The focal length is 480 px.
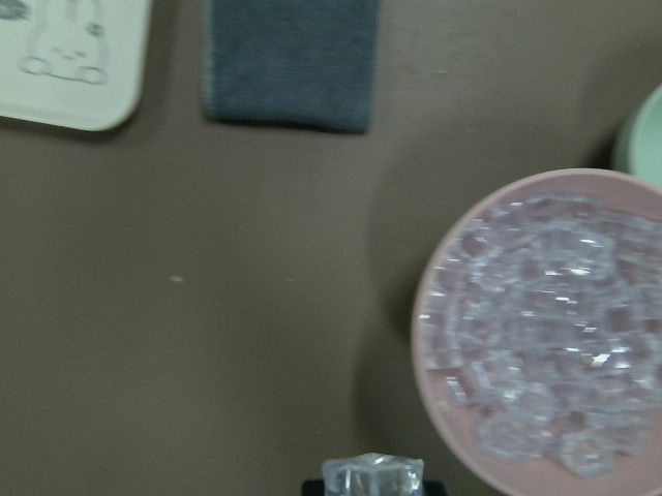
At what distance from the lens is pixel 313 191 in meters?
0.361

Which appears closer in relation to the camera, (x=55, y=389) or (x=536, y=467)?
(x=536, y=467)

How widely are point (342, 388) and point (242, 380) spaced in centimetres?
7.6

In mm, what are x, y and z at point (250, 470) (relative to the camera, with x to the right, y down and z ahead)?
(-62, 170, 363)

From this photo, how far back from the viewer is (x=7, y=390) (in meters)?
0.354

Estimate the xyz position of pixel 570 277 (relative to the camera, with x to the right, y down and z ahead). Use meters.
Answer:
(0.155, 0.020, 0.312)

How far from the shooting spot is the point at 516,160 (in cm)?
36.8

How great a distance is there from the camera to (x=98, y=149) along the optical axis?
35.4 centimetres

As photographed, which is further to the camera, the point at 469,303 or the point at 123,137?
the point at 123,137

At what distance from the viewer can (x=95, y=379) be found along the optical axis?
0.356 metres

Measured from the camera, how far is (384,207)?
0.364 m

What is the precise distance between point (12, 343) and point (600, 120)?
1.564 feet

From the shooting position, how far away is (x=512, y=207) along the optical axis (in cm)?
30.7

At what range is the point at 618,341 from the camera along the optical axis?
310 millimetres

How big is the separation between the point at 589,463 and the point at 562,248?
0.450 ft

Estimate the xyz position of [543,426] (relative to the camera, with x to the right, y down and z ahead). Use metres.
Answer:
(0.137, 0.117, 0.310)

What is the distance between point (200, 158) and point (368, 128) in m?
0.128

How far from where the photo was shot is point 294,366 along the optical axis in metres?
0.363

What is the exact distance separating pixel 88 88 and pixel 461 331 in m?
0.318

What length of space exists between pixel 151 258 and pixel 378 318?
0.176m
